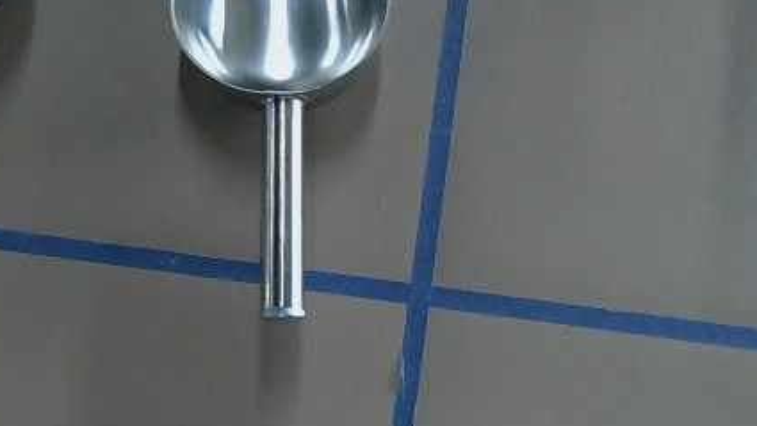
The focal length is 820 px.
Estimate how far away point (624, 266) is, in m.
0.389
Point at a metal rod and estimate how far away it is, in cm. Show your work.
Location: (284, 270)
Opposite edges: (283, 98), (283, 318)
Size in the image = 318 - 98 = 220 px
True size ≈ 9.5 cm
Depth = focal length · true size / size in the image = 820 · 9.5 / 220 = 35.4 cm
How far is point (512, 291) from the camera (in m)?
0.389
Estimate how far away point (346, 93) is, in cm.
40.0
